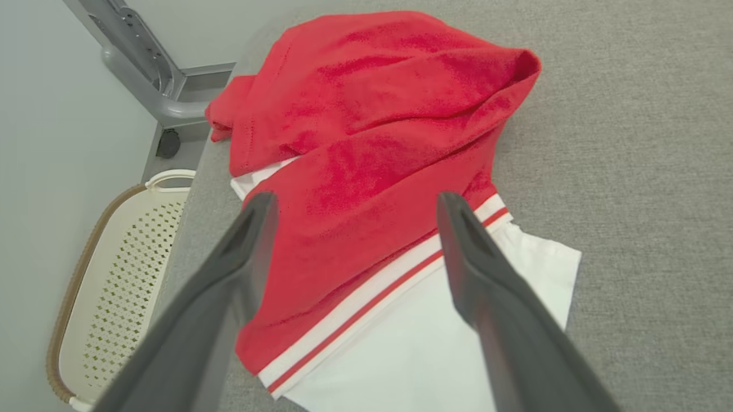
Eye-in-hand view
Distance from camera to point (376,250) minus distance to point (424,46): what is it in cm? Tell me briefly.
-4.7 centimetres.
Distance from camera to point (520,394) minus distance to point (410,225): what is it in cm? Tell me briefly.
-15.8 centimetres.
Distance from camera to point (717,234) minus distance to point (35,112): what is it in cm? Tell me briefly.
-26.9 centimetres.
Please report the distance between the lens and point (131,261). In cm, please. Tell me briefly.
Estimated at 58.9 centimetres.
